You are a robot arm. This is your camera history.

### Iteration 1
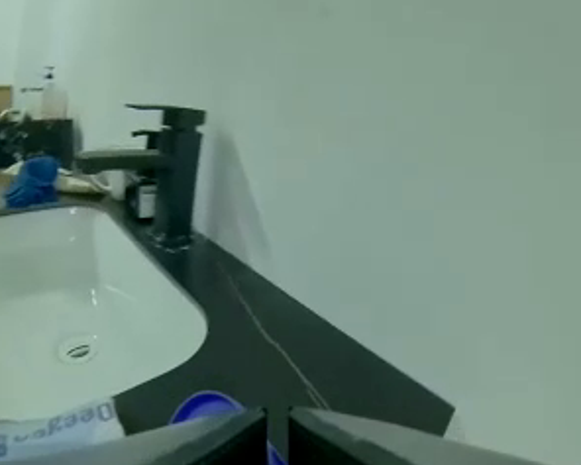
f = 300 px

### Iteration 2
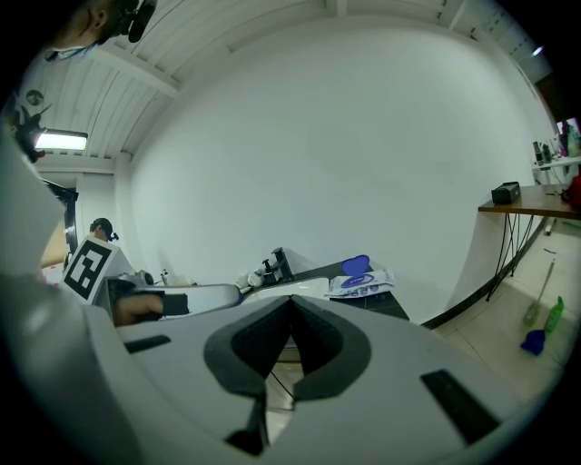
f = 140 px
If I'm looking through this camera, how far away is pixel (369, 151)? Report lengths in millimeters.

~554 millimetres

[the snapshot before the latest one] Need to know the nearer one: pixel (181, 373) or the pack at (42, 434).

the pack at (42, 434)

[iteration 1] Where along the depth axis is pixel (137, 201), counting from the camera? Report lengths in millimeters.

~413 millimetres

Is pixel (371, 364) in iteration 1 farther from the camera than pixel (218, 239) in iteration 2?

no

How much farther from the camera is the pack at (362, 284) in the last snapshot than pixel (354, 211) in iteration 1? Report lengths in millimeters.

77 millimetres

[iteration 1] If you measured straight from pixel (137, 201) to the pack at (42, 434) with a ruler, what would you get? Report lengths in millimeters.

~362 millimetres

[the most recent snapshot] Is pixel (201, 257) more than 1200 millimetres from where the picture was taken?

no

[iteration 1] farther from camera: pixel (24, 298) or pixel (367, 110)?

pixel (24, 298)

